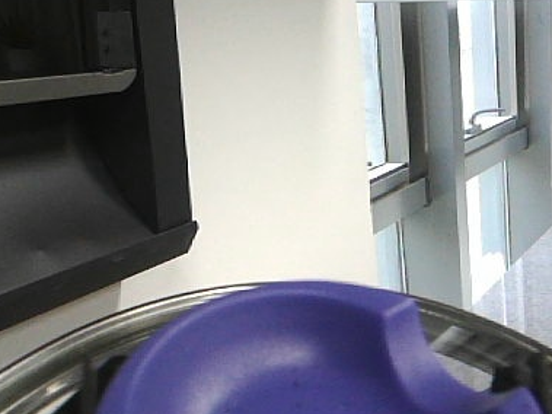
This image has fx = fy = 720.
Depth reading at pixel column 514, row 302 (centimetres)?
116.1 centimetres.
Depth reading at pixel column 289, row 273 (centimetres)?
72.4 centimetres.
Depth reading at pixel column 436, row 384 (centimetres)?
10.6 centimetres.
Depth reading at pixel column 488, row 369 (centimetres)?
18.6 centimetres.
Depth reading at pixel column 50, row 82 (centimetres)?
40.9 centimetres.
Depth reading at pixel column 37, row 338 (centimetres)?
47.7 centimetres.
What's the depth of pixel column 207, row 334 in this frame (centimetres)?
11.0 centimetres.
If you stretched a string from pixel column 488, row 369 straight to pixel column 207, row 334, how long would it be (centimetres)?
10.4 centimetres.
